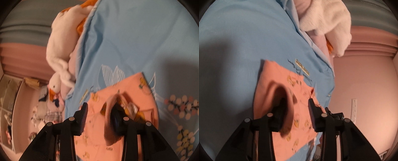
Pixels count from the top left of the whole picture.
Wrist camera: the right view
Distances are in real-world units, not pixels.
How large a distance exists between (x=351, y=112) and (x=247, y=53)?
1338 mm

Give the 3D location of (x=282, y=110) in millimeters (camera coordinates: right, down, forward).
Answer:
(-19, 37, 87)

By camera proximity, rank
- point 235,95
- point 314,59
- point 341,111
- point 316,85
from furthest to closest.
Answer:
1. point 341,111
2. point 316,85
3. point 314,59
4. point 235,95

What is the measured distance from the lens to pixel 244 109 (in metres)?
0.074

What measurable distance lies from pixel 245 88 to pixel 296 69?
13.3 centimetres

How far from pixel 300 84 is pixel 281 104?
108mm

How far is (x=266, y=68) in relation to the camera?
0.328ft

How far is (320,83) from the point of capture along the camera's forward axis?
0.435m

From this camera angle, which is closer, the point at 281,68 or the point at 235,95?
the point at 235,95

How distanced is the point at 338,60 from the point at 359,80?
1.823ft

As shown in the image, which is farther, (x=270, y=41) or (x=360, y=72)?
(x=360, y=72)

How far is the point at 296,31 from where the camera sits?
0.176 meters

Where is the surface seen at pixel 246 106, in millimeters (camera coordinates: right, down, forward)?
(-64, 32, 76)

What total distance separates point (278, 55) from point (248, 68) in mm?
65

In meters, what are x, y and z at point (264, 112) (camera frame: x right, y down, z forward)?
(-0.044, 0.042, 0.089)

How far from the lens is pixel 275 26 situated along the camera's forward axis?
0.115m

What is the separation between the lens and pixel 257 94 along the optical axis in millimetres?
89

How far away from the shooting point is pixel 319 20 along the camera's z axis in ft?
0.623

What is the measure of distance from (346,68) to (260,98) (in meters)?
1.451

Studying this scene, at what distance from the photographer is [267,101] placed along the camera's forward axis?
0.303 ft

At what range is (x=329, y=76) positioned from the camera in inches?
20.10

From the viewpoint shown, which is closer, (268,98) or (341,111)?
(268,98)

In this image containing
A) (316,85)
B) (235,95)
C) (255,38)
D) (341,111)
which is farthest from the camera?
(341,111)
